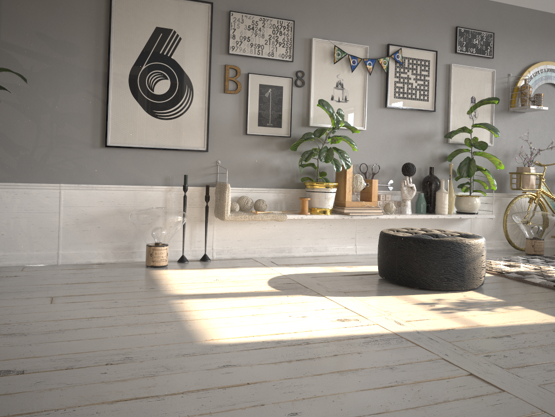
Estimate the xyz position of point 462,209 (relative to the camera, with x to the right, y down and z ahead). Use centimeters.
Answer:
(181, 1, 489)

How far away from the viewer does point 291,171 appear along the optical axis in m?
4.42

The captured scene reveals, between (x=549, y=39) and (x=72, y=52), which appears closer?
(x=72, y=52)

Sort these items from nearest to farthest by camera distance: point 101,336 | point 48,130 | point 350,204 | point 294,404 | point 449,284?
point 294,404 → point 101,336 → point 449,284 → point 48,130 → point 350,204

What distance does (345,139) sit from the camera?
13.5ft

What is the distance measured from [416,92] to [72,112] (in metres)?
3.14

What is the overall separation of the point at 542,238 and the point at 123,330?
424cm

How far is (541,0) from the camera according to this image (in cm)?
539

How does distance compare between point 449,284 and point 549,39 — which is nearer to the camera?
point 449,284

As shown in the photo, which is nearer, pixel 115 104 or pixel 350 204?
pixel 115 104

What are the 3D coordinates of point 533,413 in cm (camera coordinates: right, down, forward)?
(80, 64, 162)

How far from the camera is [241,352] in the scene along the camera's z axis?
2059mm

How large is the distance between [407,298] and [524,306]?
2.19ft

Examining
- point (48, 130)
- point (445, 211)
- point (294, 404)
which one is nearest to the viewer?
point (294, 404)

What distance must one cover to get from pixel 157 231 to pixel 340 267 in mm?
1456

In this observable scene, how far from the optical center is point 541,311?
285 centimetres

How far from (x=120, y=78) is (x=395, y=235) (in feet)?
7.79

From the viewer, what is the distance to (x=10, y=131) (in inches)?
141

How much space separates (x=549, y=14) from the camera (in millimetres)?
5445

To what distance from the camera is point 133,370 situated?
184cm

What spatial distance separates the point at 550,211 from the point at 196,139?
4.10 meters

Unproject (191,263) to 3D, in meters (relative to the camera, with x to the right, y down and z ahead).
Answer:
(-0.68, 0.43, 3.98)

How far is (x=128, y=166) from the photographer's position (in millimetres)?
3896
